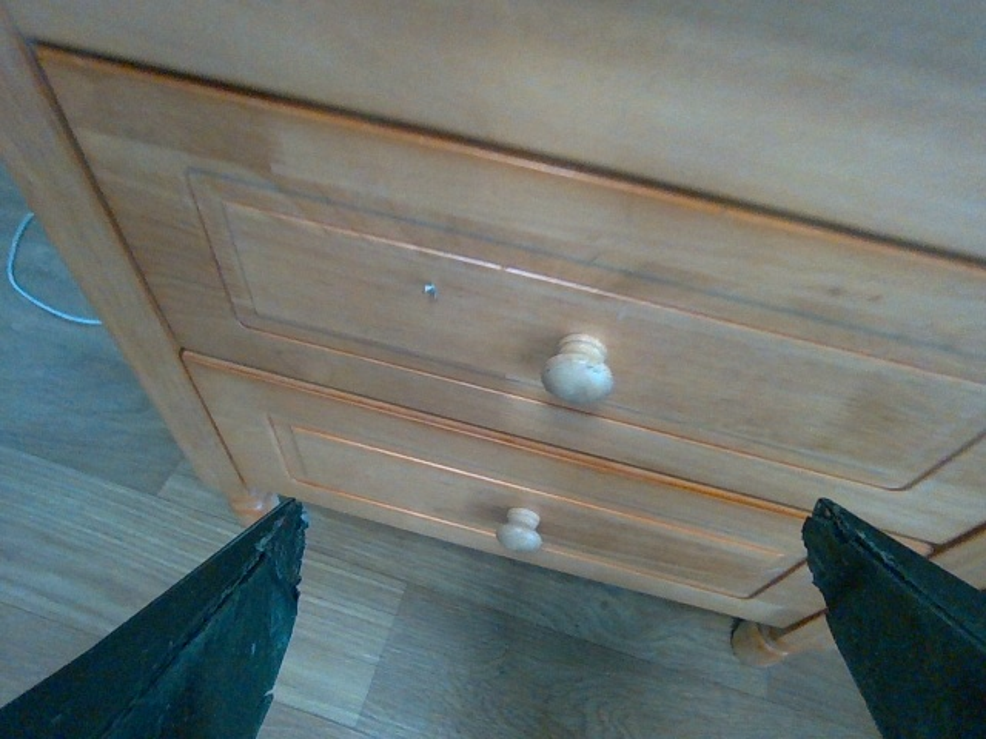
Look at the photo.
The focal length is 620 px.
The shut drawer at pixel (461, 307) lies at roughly 22.3 cm from the camera.
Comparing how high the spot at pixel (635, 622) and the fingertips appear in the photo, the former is lower.
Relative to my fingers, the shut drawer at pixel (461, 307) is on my left.
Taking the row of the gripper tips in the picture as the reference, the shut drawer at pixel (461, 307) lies above it.
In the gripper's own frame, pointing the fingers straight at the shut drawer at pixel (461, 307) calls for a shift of 2.0 cm to the left and 2.0 cm down.
